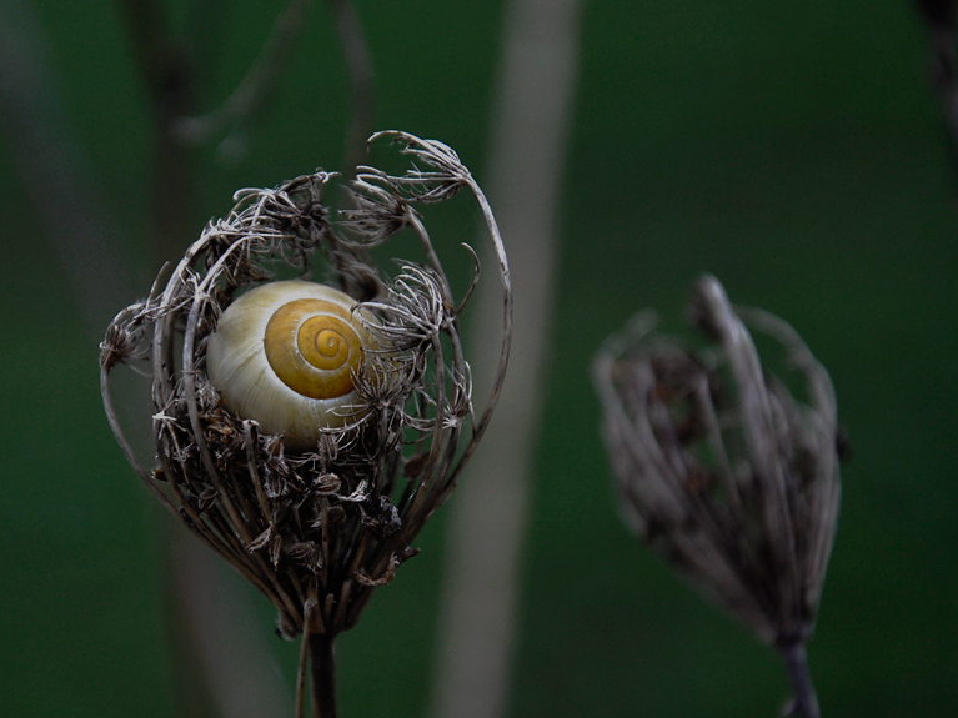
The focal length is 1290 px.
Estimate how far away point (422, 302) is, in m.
0.143
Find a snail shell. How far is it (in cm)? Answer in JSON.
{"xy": [290, 359], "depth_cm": 13.6}
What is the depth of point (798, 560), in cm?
17.1
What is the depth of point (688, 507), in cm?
18.1
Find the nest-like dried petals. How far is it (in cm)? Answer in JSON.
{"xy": [351, 463], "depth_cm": 13.9}
